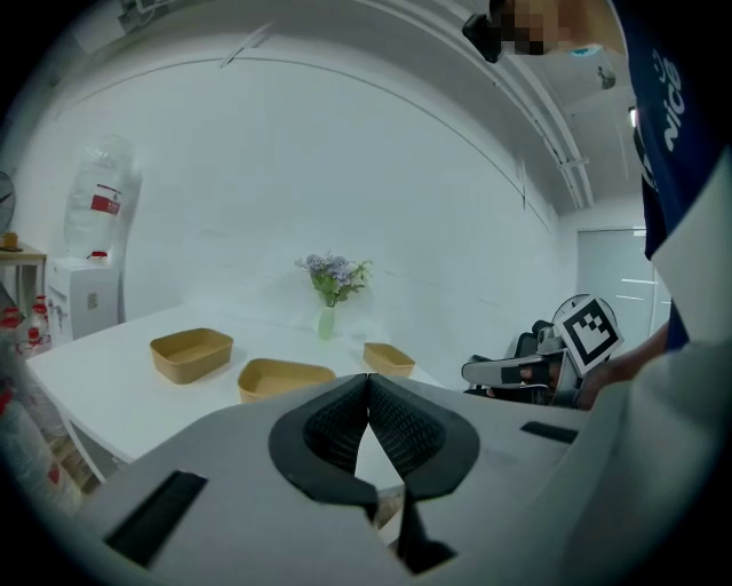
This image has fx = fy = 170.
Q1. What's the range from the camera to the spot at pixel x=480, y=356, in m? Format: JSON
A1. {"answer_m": 1.125}

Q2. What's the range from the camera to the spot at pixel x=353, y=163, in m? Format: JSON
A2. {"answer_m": 0.692}

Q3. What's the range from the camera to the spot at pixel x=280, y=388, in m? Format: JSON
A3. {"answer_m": 0.289}

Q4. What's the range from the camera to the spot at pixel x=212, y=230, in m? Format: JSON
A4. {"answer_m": 0.529}

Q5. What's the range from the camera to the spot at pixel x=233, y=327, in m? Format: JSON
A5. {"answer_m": 0.489}

